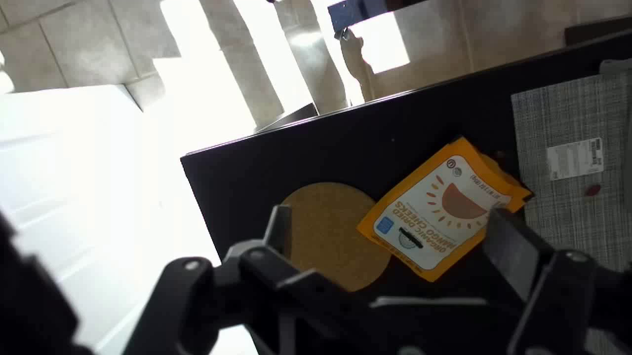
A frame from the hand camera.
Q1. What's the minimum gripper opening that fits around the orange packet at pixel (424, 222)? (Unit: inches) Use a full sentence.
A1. In reality, the orange packet at pixel (424, 222) is 7.2 in wide.

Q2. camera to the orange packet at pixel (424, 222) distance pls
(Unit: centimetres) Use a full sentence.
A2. Seen from the camera, the orange packet at pixel (424, 222) lies at a depth of 48.6 cm.

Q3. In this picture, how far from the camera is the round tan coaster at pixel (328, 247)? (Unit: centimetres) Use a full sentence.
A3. The range from the camera to the round tan coaster at pixel (328, 247) is 53.5 cm.

